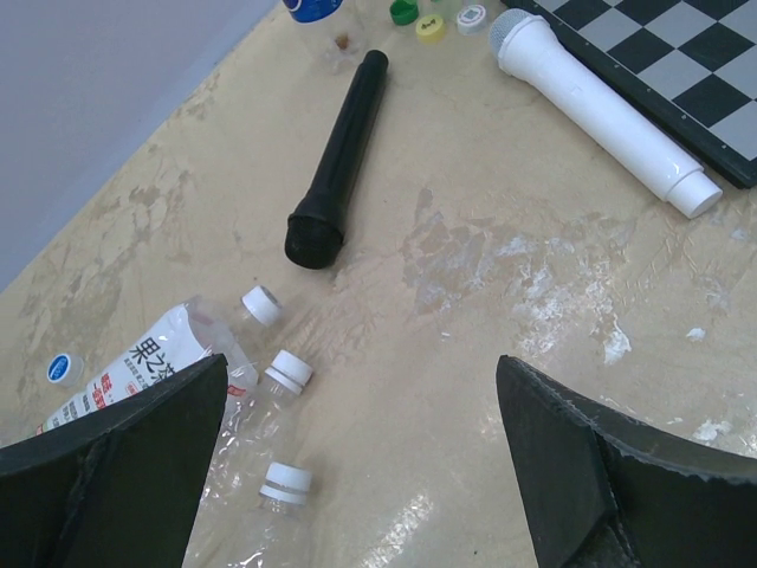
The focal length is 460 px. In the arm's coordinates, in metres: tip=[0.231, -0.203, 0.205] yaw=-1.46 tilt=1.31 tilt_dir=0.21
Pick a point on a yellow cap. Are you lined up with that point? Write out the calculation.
Yellow cap: pixel (429, 28)
Spot straight below the gripper: (470, 440)
Gap right in the image ≈ -0.001 m
Gap up in the image ≈ 0.394 m
Image right, in the arm's axes = (cos(yaw), sin(yaw)) = (cos(-1.46), sin(-1.46)) = (0.111, -0.994)
Image up, in the arm's axes = (-sin(yaw), cos(yaw)) = (0.994, 0.111)
Move = gap right · image right + gap up · image up = -0.001 · (0.111, -0.994) + 0.394 · (0.994, 0.111) = (0.392, 0.045) m
New position = tip + move = (0.231, -0.203) + (0.392, 0.045) = (0.623, -0.158) m
Length of the move = √(0.392² + 0.045²) = 0.395 m
Lined up (within 0.02 m)? 0.395 ≥ 0.02, so no
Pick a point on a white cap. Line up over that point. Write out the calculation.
White cap: pixel (258, 301)
Spot straight below the gripper: (470, 440)
Gap right in the image ≈ -0.141 m
Gap up in the image ≈ 0.100 m
Image right, in the arm's axes = (cos(yaw), sin(yaw)) = (cos(-1.46), sin(-1.46)) = (0.111, -0.994)
Image up, in the arm's axes = (-sin(yaw), cos(yaw)) = (0.994, 0.111)
Move = gap right · image right + gap up · image up = -0.141 · (0.111, -0.994) + 0.100 · (0.994, 0.111) = (0.084, 0.151) m
New position = tip + move = (0.231, -0.203) + (0.084, 0.151) = (0.315, -0.052) m
Length of the move = √(0.084² + 0.151²) = 0.173 m
Lined up before the move (within 0.02 m)? 0.173 ≥ 0.02, so no
